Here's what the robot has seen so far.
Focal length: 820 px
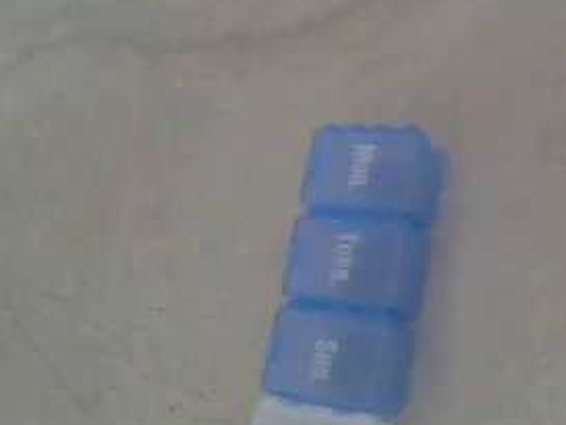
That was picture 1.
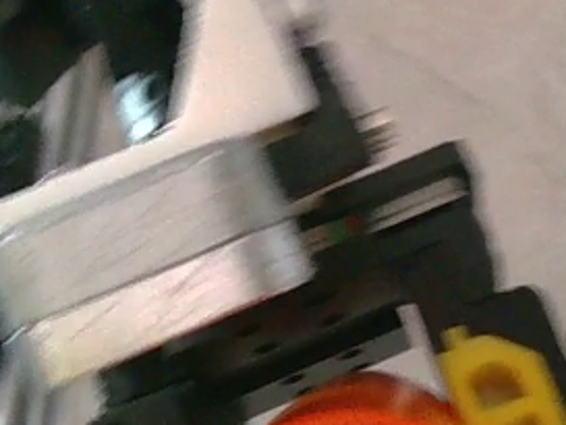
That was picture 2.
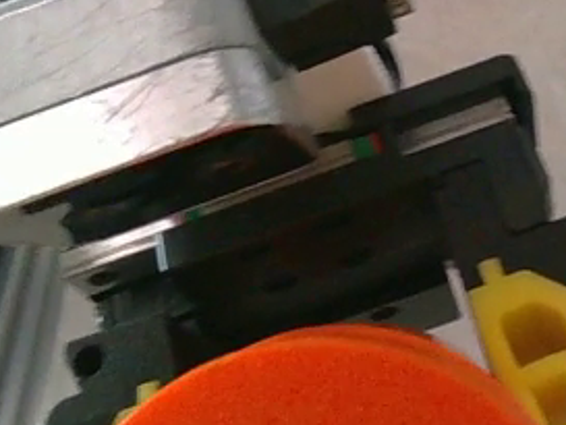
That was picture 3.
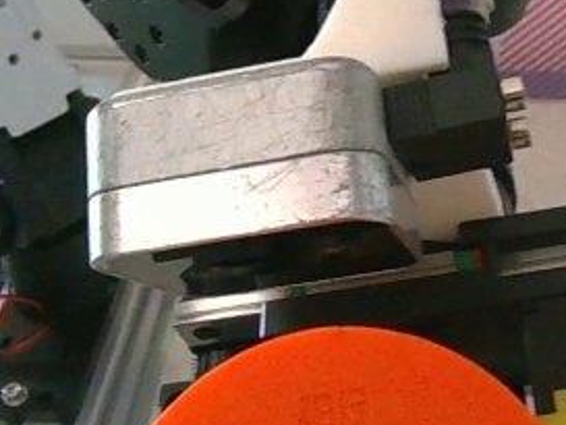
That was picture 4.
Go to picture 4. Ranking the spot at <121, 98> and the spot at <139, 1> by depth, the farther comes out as the spot at <139, 1>.
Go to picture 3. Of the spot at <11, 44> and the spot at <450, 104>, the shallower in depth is the spot at <11, 44>.
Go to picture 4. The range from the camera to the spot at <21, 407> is 48.4 cm.
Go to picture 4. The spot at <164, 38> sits 25.2 cm from the camera.
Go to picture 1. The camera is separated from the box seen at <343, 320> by 23.7 cm.
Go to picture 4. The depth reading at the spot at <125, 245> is 10.7 cm.
